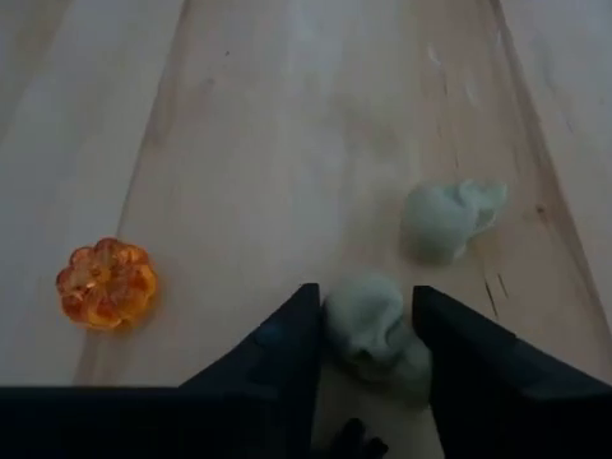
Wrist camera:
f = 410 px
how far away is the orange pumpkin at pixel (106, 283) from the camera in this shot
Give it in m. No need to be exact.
0.10

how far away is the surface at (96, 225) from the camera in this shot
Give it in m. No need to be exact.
0.11

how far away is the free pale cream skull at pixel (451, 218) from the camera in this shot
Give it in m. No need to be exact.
0.10

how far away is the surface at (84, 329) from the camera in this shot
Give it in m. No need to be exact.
0.10

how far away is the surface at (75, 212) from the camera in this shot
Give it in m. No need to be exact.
0.12

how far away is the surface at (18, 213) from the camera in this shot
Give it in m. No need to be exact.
0.12

